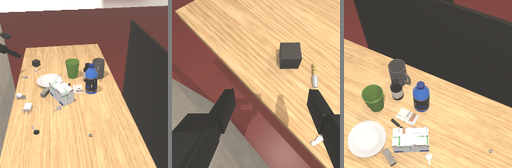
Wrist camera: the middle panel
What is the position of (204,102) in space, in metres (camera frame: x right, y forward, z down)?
(-0.248, 0.658, 0.091)

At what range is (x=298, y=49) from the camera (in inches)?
9.38

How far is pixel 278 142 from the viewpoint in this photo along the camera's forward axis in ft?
2.709

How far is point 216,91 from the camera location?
1009 mm

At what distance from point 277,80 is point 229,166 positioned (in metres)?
0.258

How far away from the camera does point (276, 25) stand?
317 millimetres

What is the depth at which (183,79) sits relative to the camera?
1.075 meters

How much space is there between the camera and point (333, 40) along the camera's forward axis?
28.4 cm

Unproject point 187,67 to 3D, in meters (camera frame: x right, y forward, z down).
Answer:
(-0.546, 1.117, -0.136)

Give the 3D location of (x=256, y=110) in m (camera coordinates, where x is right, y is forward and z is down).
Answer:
(0.011, 0.921, 0.187)

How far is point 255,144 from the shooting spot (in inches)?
32.98

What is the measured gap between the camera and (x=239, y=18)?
33.7 cm

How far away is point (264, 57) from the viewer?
0.933 feet
